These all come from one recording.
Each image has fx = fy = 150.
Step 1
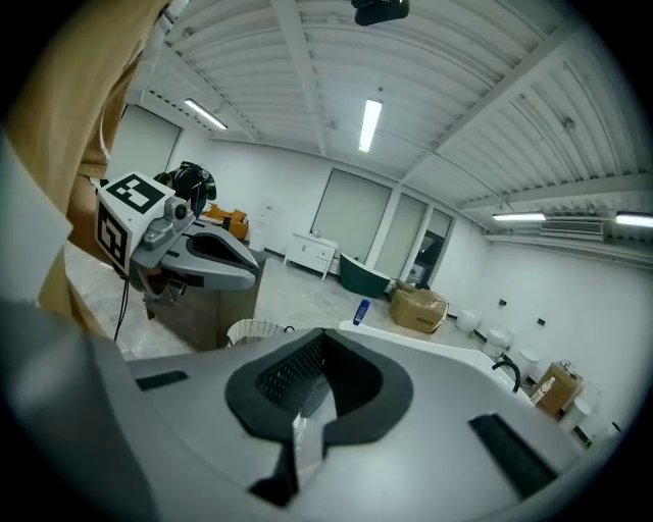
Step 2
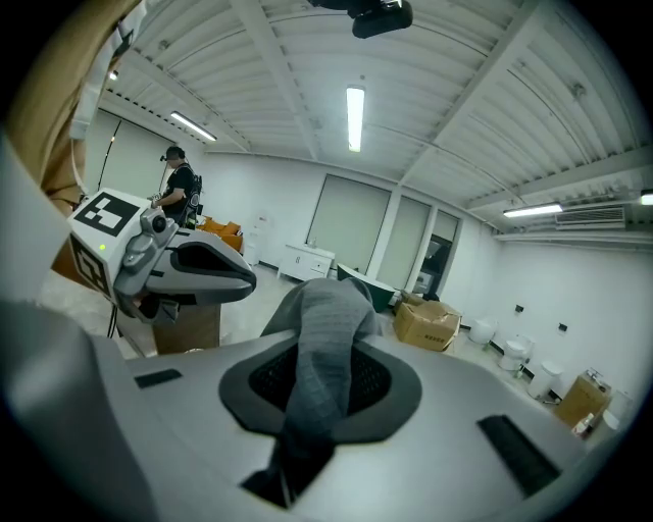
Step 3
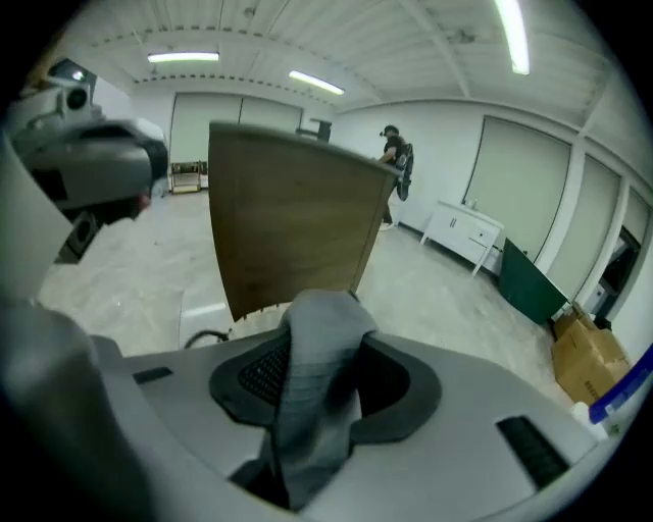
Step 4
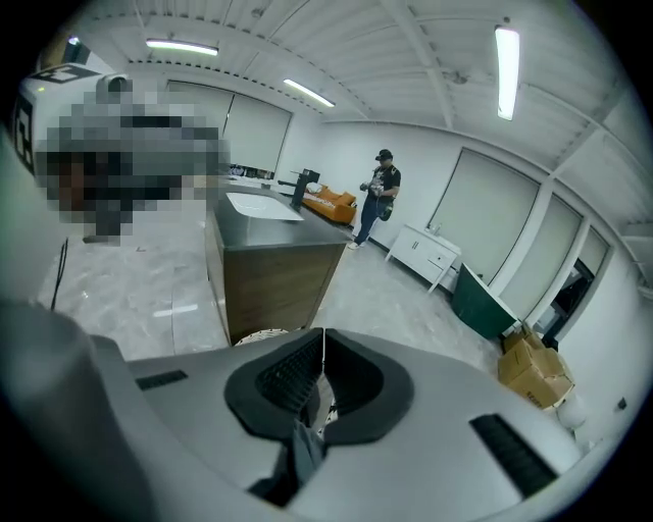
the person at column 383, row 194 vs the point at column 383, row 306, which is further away the person at column 383, row 194
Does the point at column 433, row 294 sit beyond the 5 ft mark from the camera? yes
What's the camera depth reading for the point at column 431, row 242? about 7.2 ft
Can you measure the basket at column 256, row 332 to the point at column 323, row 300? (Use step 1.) about 5.3 ft
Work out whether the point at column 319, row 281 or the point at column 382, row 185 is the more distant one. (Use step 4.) the point at column 382, row 185
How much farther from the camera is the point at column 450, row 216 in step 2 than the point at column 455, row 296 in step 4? 3.6 ft
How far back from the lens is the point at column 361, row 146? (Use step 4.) about 11.4 ft
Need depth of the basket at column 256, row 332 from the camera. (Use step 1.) about 3.0 ft
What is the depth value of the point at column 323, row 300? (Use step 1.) about 8.1 ft
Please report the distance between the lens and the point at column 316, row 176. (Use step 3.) about 1.0 ft
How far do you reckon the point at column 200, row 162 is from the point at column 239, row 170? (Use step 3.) about 15.8 ft
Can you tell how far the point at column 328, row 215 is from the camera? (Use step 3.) about 1.2 ft
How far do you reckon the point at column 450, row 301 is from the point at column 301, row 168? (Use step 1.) about 17.6 ft
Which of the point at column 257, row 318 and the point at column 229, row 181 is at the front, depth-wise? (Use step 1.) the point at column 257, row 318
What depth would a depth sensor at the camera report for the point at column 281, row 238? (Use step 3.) about 1.1 ft
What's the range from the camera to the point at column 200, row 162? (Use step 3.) about 9.9 ft
